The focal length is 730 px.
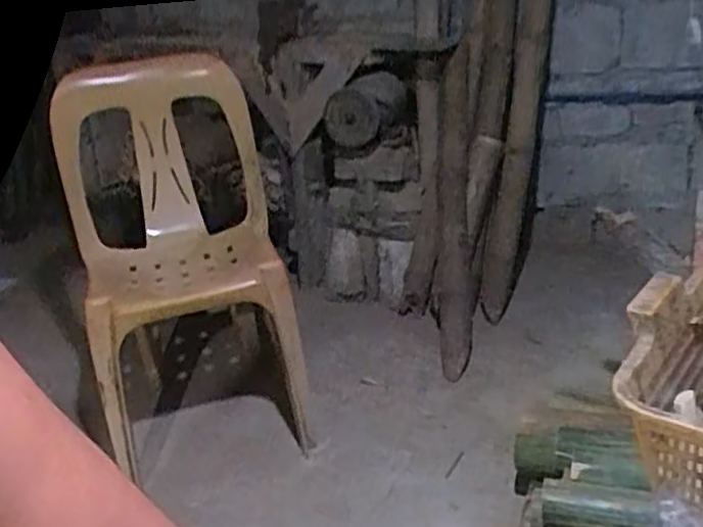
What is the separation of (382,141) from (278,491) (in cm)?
79.0

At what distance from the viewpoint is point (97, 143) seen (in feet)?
6.674

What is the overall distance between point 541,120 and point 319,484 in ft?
3.343

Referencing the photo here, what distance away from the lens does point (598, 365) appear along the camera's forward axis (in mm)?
1503

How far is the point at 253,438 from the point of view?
1.484 meters

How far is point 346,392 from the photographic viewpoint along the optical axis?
1.634 m

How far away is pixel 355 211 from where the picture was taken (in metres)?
1.786

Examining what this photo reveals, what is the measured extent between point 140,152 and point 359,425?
72.3 cm

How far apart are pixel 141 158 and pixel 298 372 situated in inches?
20.85

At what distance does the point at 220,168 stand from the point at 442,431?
0.695 meters

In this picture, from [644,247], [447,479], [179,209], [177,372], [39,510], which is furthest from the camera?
[177,372]

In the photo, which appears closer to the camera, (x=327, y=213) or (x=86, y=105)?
(x=86, y=105)

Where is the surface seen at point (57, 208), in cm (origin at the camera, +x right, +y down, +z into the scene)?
(-57.5, -10.7, 143.0)

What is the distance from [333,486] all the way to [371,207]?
679mm

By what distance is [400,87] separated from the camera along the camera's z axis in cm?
153.2

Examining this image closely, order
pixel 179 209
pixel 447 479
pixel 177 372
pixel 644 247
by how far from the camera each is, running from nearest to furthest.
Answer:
pixel 644 247
pixel 447 479
pixel 179 209
pixel 177 372

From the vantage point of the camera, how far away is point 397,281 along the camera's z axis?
1.770m

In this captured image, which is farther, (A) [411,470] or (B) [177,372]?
(B) [177,372]

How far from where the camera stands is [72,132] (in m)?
1.421

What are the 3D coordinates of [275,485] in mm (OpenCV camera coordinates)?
(-146, 428, 1405)

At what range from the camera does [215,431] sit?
147.7 centimetres

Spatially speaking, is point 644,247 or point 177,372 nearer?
point 644,247

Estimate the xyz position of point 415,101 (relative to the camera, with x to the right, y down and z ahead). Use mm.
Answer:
(140, -355, 1600)
